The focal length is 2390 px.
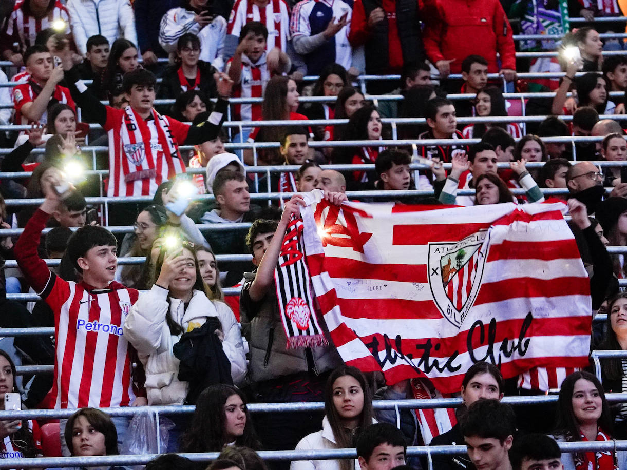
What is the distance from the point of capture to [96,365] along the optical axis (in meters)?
12.8

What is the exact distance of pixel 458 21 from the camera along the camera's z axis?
23.1m

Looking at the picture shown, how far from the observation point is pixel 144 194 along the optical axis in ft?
58.7

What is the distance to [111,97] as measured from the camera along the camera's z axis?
20.4 m

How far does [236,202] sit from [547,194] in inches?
110

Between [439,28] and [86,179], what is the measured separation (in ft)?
19.8

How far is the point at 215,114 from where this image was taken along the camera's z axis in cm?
1829

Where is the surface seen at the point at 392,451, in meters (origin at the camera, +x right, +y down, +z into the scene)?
(0.37, 1.01, 11.12)

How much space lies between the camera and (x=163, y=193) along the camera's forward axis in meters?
15.9

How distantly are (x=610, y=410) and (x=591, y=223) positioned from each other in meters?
2.07

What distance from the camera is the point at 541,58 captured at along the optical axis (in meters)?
24.6

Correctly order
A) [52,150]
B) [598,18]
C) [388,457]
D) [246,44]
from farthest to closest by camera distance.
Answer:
[598,18]
[246,44]
[52,150]
[388,457]

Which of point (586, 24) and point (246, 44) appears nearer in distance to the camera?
point (246, 44)

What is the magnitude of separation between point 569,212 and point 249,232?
6.17ft

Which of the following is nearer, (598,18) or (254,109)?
(254,109)

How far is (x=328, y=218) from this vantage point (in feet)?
44.8

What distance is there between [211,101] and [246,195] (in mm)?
4499

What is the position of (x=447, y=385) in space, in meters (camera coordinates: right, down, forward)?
(0.73, 0.82, 13.00)

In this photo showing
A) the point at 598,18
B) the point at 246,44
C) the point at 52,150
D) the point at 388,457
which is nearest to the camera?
the point at 388,457

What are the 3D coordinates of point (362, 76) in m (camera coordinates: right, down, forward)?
(0.47, -1.52, 22.88)

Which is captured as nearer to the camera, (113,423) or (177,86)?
(113,423)

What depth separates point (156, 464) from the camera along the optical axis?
10.7 m

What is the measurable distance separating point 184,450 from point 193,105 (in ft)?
28.4
